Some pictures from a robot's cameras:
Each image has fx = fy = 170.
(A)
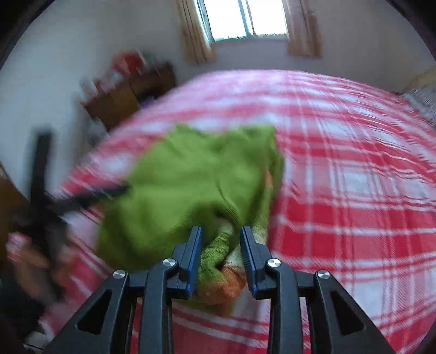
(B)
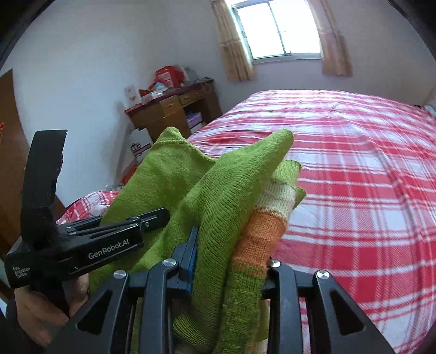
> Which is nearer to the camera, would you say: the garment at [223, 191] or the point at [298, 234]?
The garment at [223, 191] is closer.
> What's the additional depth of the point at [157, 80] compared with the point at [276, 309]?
Something like 1776 mm.
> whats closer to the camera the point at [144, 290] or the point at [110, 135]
The closer one is the point at [144, 290].
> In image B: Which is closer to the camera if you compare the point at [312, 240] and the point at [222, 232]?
The point at [222, 232] is closer to the camera.
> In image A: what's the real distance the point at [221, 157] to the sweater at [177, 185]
The distance is about 68 mm.
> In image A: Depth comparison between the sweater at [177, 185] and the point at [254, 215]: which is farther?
It would be the sweater at [177, 185].
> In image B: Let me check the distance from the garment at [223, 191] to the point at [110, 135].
1943 mm
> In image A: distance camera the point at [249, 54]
1464 mm from the camera.
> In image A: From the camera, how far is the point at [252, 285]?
71 mm or so.
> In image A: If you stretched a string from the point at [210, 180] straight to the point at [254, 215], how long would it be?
roughly 60 mm
